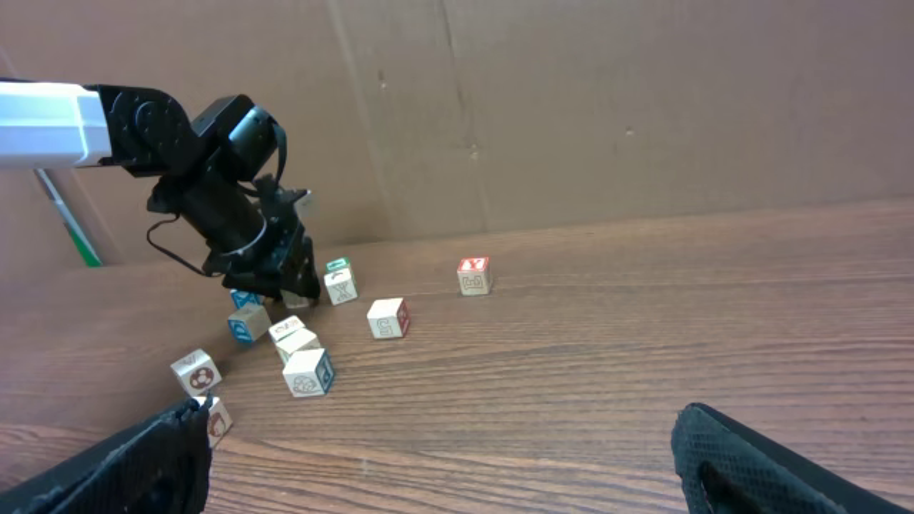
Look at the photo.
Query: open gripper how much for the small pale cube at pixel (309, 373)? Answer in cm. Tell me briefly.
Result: Edge to edge, the small pale cube at pixel (309, 373) spans 4.1 centimeters.
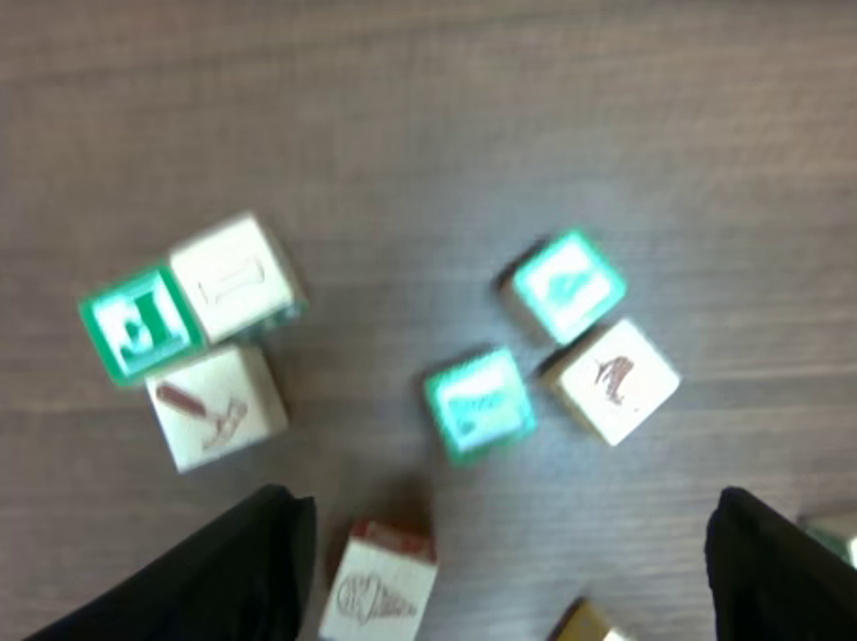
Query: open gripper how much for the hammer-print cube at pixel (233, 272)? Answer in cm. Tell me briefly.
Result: Edge to edge, the hammer-print cube at pixel (233, 272) spans 3.2 centimeters.
